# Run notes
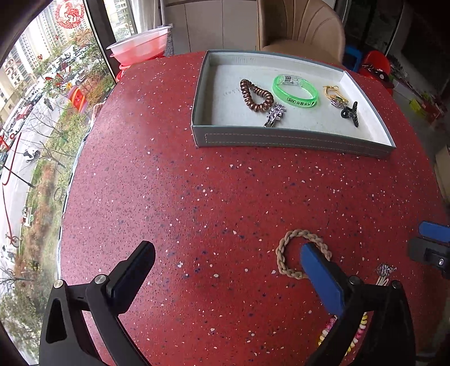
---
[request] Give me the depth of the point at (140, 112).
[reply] 0.220 m.
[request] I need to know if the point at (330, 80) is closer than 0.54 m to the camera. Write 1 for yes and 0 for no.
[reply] 1
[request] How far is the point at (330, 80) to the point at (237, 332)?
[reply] 0.440 m.
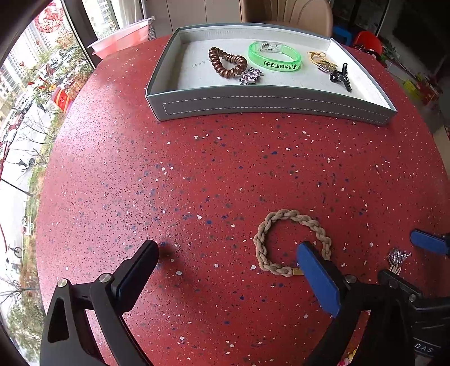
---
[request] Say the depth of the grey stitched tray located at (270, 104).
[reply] 0.141 m.
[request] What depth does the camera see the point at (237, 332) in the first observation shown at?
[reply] 0.120 m.
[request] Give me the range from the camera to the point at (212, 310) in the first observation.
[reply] 0.129 m.
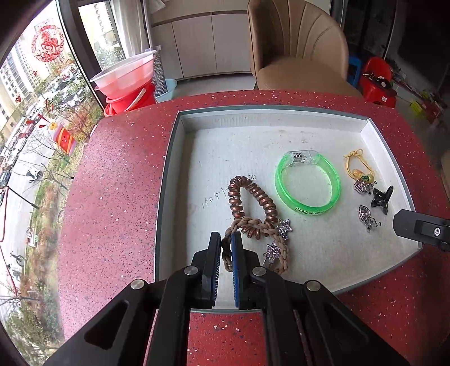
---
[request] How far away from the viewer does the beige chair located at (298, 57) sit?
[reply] 0.649 m.
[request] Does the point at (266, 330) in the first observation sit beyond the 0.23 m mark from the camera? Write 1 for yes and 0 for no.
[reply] 0
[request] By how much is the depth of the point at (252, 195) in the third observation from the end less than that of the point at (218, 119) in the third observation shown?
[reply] 0.038 m.
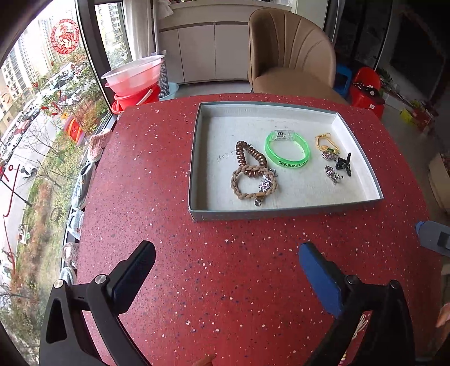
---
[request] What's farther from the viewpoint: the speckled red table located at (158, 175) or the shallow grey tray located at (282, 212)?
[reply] The speckled red table.
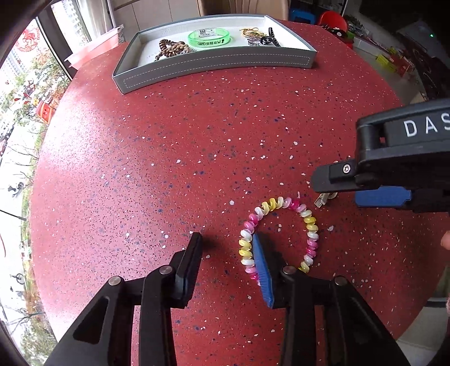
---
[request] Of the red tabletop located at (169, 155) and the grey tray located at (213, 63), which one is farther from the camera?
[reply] The grey tray.
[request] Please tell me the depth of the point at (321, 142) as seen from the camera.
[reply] 0.155 m.
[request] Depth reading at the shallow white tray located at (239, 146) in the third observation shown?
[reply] 0.203 m.
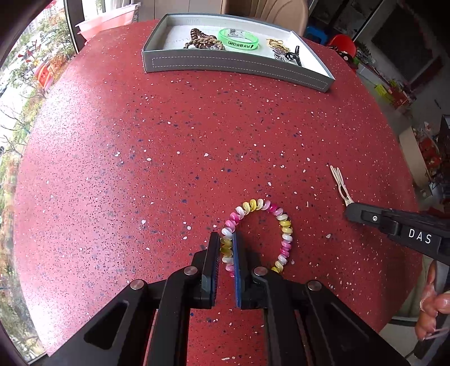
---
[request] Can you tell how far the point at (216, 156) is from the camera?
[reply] 0.154 m.
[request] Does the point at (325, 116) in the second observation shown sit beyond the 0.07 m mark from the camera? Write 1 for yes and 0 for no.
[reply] 1
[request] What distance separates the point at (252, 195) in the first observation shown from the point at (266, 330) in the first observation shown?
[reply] 0.134 m.
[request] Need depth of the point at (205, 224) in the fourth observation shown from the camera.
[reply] 0.212 m.
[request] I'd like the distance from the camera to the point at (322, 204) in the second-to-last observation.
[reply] 0.135 m.
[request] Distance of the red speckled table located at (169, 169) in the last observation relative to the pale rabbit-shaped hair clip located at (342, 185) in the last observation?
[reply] 0.189 m.
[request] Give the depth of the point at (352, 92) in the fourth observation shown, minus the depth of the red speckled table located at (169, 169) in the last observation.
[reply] 0.990 m.
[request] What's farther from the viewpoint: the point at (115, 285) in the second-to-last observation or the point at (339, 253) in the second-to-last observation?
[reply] The point at (339, 253) in the second-to-last observation.
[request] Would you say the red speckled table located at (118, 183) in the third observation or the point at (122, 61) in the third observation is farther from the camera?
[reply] The point at (122, 61) in the third observation.
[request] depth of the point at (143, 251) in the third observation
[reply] 0.156 m.
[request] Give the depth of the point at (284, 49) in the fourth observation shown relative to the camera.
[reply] 0.699 m.
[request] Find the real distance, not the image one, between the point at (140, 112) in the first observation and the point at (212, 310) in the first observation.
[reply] 0.272 m.
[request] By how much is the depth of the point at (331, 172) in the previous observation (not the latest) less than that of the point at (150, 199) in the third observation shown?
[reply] 0.095 m.
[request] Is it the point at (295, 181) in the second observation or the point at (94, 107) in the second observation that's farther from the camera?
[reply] The point at (94, 107) in the second observation.
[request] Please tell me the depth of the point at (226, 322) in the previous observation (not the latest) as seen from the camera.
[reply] 0.108 m.
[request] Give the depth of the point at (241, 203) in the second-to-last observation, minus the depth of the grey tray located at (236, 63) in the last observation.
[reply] -0.044 m.
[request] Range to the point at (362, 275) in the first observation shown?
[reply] 0.133 m.
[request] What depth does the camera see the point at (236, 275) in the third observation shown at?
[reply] 0.078 m.
